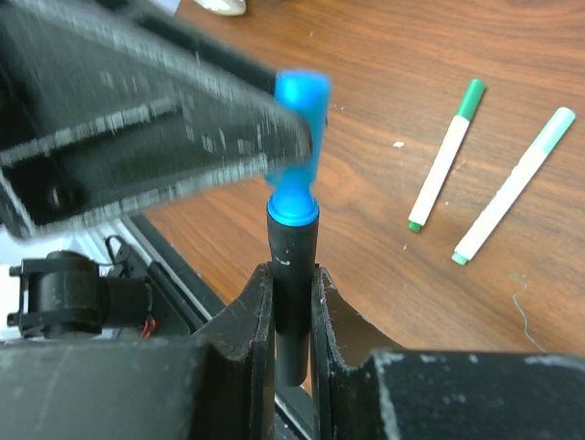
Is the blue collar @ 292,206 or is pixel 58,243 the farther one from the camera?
Pixel 58,243 is further away.

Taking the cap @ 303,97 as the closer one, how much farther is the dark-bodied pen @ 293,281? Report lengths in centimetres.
Around 2.3 centimeters deeper.

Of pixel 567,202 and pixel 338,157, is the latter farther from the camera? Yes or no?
Yes

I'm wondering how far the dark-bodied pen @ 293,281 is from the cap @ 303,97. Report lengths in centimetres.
Around 5.7 centimeters.

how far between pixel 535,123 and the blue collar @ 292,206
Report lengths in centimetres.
Best guess: 23.7 centimeters.

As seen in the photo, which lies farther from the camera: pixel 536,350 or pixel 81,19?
Pixel 81,19, I'd say.

